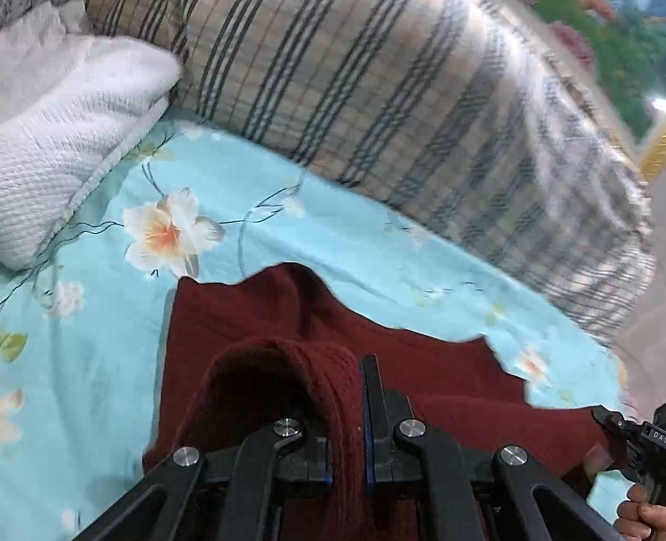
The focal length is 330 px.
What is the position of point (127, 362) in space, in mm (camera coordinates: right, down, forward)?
(-148, 64, 196)

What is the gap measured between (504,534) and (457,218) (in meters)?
0.508

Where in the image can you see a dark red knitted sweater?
(355, 346)

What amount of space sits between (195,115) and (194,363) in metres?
0.308

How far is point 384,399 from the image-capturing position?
0.292 ft

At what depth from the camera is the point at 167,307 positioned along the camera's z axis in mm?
249

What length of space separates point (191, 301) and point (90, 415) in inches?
5.04

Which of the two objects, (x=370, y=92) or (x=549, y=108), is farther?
(x=549, y=108)

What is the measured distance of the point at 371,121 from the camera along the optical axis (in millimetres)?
379

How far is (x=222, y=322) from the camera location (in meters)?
0.256

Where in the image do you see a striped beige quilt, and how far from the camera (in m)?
(355, 68), 0.332 m

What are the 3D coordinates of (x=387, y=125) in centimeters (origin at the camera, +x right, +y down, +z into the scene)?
(6.7, -18.2, 38.1)

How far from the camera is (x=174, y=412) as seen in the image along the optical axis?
0.186m

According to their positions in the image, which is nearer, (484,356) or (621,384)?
(484,356)

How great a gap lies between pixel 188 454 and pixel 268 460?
2.0cm

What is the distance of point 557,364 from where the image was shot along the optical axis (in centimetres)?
53.0

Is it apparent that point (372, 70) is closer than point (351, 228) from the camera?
Yes

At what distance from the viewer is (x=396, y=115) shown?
1.222ft

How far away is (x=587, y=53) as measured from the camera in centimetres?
51.3
